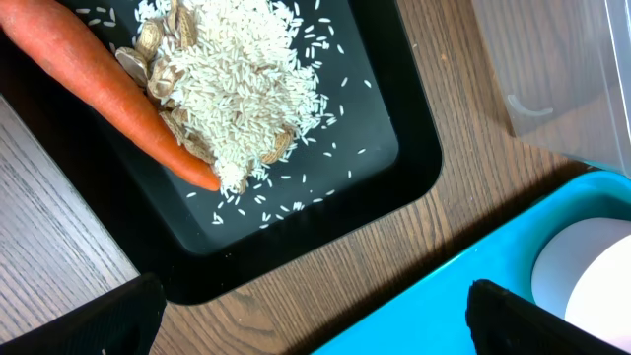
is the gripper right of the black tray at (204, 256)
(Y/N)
Y
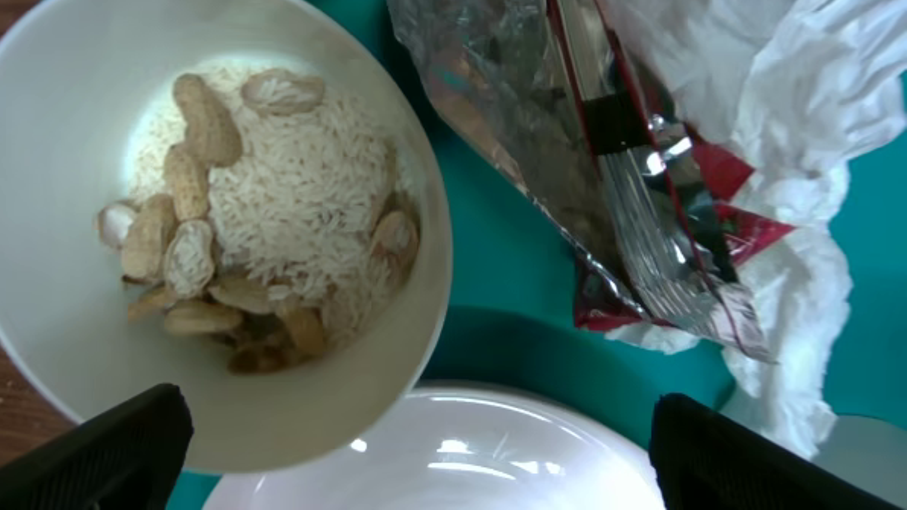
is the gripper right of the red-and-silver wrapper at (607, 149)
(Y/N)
N
